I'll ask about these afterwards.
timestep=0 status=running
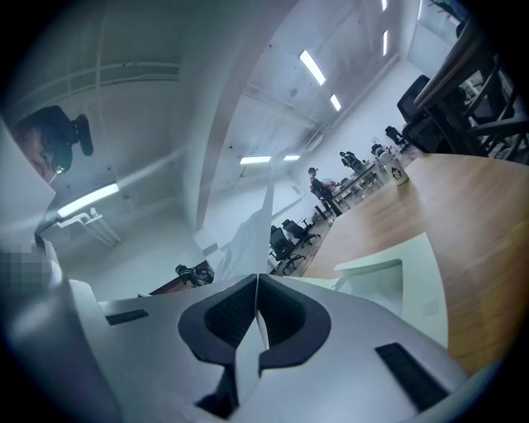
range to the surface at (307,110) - 12.0 ft.
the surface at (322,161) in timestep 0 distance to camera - 17.8 ft.
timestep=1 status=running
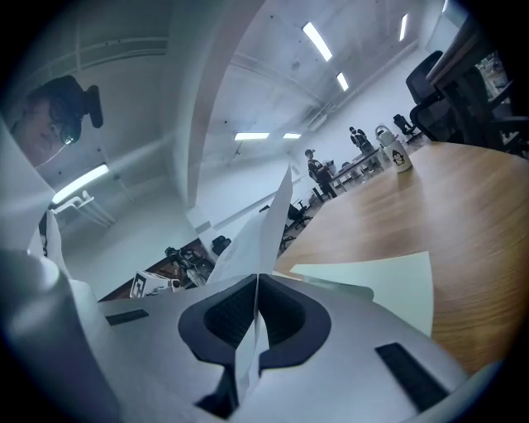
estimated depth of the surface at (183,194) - 8.4 ft.
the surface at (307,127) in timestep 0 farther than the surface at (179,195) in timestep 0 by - 6.1 ft.
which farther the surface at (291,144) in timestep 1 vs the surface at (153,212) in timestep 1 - The surface at (291,144) in timestep 1.
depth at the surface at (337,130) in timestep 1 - 14.2 ft.
